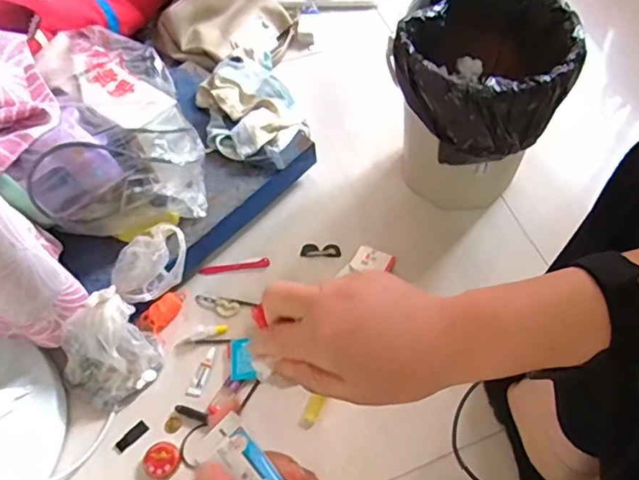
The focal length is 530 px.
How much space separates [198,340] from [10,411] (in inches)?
9.38

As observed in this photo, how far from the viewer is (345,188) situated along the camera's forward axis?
90.1cm

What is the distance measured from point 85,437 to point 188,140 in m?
0.417

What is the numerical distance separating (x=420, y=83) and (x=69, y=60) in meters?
0.486

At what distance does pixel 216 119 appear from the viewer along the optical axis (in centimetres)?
89.2

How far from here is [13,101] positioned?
28.43 inches

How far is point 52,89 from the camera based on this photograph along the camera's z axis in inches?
30.36

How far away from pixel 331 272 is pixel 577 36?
0.462 m

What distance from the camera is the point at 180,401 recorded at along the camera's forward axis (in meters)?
0.730

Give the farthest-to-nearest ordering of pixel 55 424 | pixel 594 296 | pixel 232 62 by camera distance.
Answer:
pixel 232 62 > pixel 55 424 > pixel 594 296

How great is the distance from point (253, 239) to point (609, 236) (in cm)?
58.0

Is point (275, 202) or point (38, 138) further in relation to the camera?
point (275, 202)

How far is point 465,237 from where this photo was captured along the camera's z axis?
0.847m

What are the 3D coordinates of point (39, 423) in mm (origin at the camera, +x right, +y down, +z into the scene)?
(-351, 235, 701)

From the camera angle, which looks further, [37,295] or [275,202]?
[275,202]

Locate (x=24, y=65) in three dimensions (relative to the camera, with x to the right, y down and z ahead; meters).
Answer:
(-0.383, -0.224, 0.768)

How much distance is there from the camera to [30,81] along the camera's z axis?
0.758 meters

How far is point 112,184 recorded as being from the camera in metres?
0.717

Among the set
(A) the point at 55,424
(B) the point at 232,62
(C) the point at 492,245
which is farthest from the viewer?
(B) the point at 232,62

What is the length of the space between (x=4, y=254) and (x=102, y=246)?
0.779 ft

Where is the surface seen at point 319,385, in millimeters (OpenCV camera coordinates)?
(1, 89, 322)

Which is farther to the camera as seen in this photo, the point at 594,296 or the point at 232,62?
the point at 232,62

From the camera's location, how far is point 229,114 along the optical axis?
87.5 centimetres
